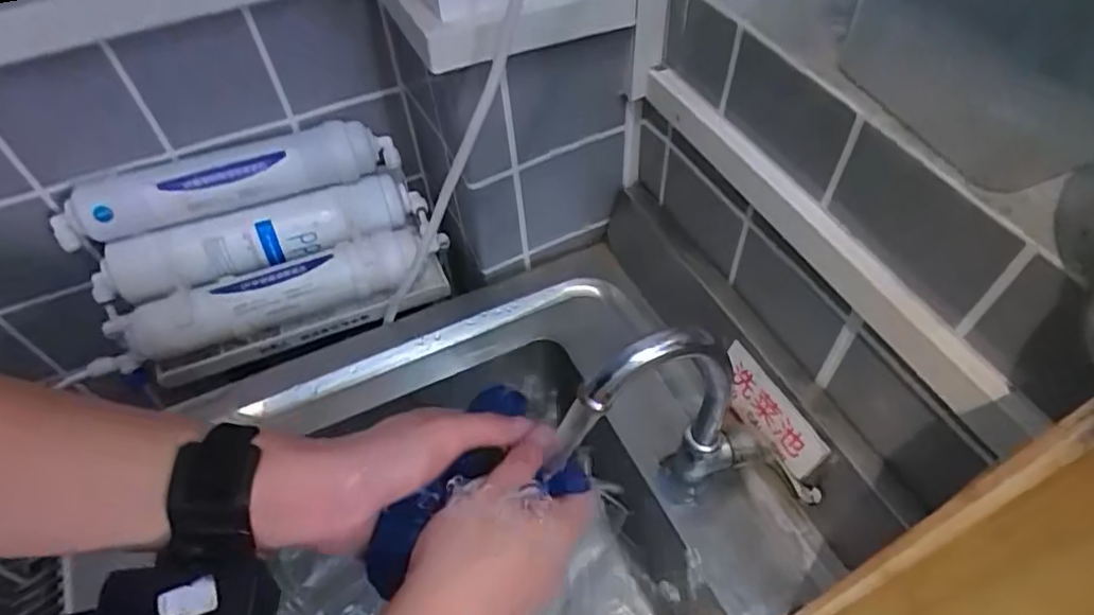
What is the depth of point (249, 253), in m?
0.461
